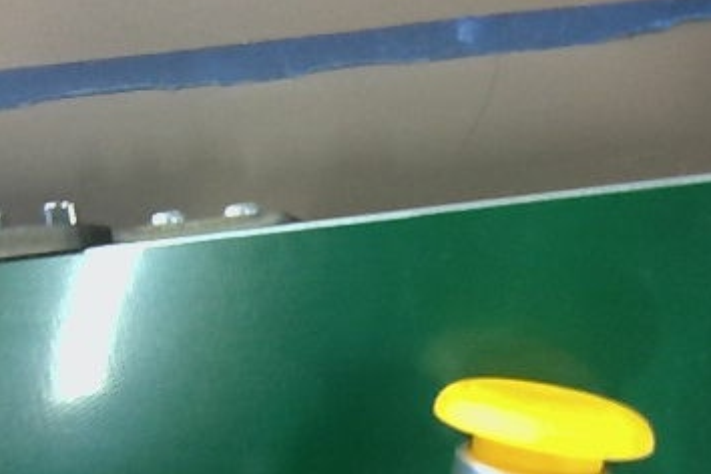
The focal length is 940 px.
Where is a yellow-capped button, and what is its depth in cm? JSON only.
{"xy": [539, 430], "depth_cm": 17.6}
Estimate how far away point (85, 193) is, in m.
0.255
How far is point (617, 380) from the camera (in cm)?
19.7
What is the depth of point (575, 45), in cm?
24.9
